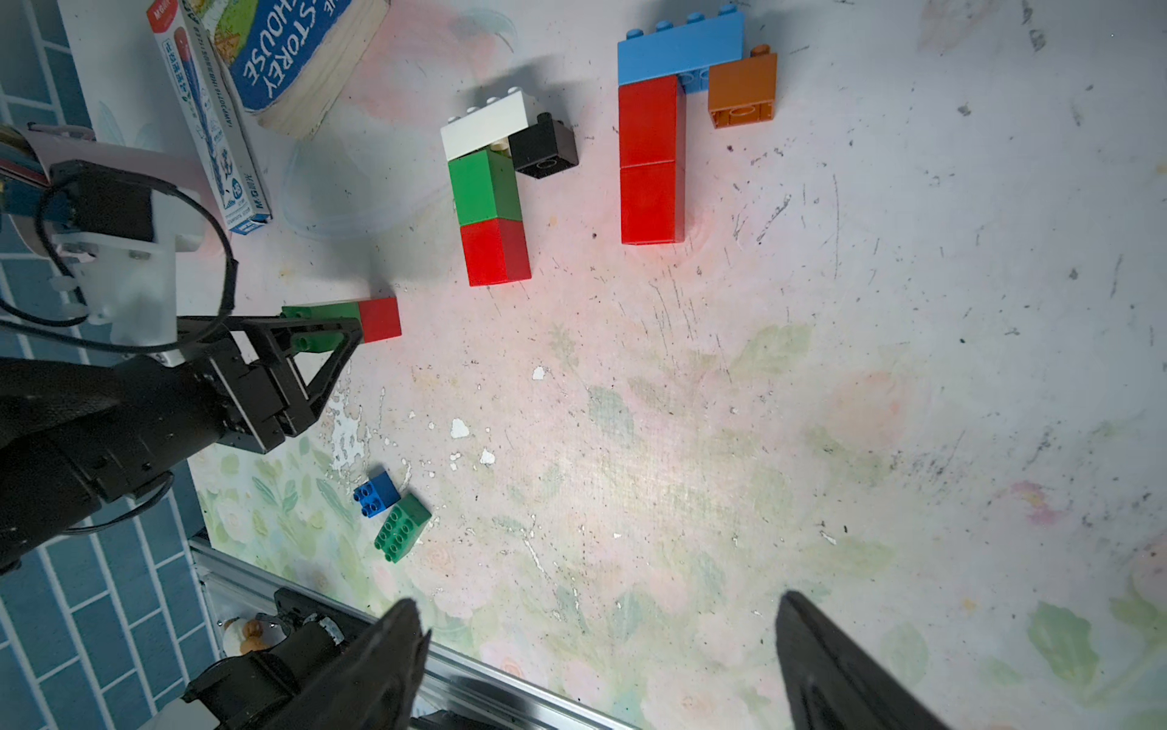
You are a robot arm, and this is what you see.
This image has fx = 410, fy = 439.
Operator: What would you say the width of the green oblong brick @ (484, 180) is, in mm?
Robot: 43 millimeters.
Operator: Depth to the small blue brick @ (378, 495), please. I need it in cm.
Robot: 40.5 centimeters.
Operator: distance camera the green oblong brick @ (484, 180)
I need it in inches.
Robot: 10.6 inches.
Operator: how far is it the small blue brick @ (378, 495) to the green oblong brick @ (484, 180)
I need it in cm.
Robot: 30.0 centimeters.
